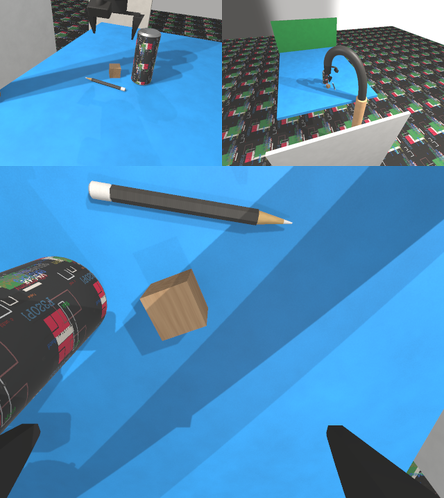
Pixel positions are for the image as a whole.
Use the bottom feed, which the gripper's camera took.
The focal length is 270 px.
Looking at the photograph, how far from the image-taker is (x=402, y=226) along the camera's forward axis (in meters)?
0.161

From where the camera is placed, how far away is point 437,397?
22.0 cm

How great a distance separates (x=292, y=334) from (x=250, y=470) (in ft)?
0.481

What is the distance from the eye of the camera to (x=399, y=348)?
19.9 cm

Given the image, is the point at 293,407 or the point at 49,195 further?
the point at 293,407

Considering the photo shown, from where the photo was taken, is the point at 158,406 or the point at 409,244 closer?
the point at 409,244

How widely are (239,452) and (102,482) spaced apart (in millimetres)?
137

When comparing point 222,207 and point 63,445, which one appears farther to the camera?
point 63,445

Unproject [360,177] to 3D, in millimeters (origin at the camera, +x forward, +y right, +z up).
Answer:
(149, 76, 85)

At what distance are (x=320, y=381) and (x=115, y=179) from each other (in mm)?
193

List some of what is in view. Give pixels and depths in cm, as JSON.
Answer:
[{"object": "cube", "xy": [175, 305], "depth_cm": 15.1}, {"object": "pencil", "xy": [181, 204], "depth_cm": 14.6}]

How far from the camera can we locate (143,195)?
14.4cm

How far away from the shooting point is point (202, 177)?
14.8 cm

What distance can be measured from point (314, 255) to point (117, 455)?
23.4 cm

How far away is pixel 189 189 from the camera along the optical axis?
15.0 centimetres

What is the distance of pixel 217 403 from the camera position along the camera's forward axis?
0.220 m

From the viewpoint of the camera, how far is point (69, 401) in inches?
8.55

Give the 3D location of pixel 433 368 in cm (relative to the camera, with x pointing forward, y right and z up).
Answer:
(20.7, 16.2, -2.8)
